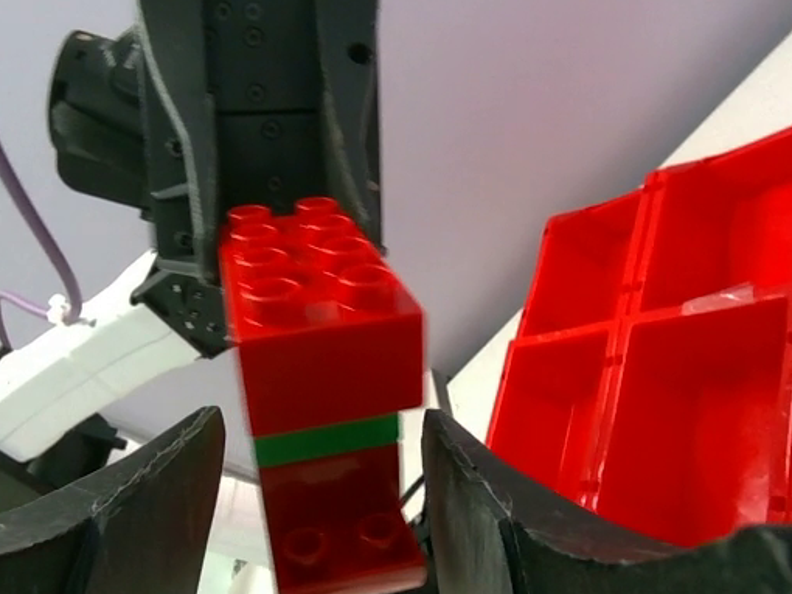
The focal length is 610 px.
- Estimate how far the green-on-red lego at pixel (325,324) lies from the green brick at pixel (381,431) in the physical scene. Use meters. Return JSON.
- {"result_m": 0.030}
- Quick check: the green-on-red lego at pixel (325,324) wider than 0.05 metres? Return JSON.
- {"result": false}
- depth from camera for the green-on-red lego at pixel (325,324)
Use meters. Return JSON.
- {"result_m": 0.095}
